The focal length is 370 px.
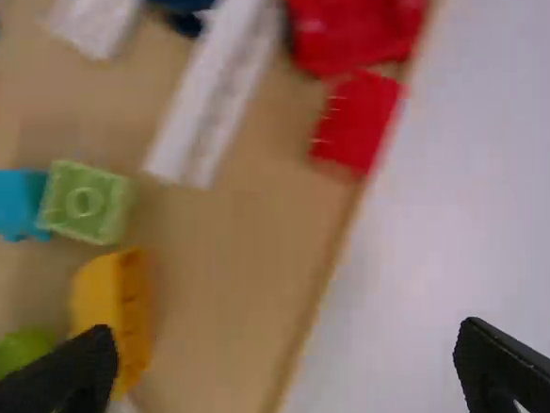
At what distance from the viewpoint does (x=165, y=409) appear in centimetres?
19.4

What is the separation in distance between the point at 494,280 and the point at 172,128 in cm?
17.0

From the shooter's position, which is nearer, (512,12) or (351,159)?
(351,159)

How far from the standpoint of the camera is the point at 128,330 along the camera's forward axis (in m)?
0.170

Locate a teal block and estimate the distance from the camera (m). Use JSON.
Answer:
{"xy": [8, 204], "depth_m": 0.169}

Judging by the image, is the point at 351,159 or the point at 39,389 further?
the point at 351,159

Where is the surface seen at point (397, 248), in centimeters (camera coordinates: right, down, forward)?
(6.2, 2.1, 18.4)

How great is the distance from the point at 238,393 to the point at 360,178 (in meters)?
0.127

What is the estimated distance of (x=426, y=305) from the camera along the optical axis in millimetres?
184

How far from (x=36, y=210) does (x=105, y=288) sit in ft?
0.172

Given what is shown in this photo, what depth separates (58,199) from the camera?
0.174 metres

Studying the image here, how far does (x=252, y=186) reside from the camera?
18.7 centimetres

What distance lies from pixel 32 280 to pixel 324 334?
0.518 ft

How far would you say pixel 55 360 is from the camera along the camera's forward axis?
0.071 metres

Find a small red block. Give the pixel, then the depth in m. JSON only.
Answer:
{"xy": [356, 120], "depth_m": 0.121}

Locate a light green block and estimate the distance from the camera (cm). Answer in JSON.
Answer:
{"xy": [86, 204], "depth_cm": 17.3}

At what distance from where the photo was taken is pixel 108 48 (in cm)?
17.8

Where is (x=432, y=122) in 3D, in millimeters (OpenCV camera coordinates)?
(79, -42, 181)

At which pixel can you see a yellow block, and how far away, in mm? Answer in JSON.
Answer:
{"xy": [111, 312], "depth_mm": 161}

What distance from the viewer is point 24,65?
0.196 meters
